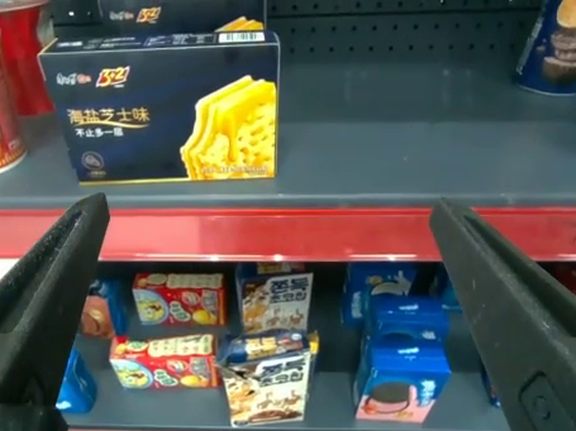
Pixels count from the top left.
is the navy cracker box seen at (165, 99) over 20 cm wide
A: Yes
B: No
B
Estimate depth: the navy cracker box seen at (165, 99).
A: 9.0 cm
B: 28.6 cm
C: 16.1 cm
B
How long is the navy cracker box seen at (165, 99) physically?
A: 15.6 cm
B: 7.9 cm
A
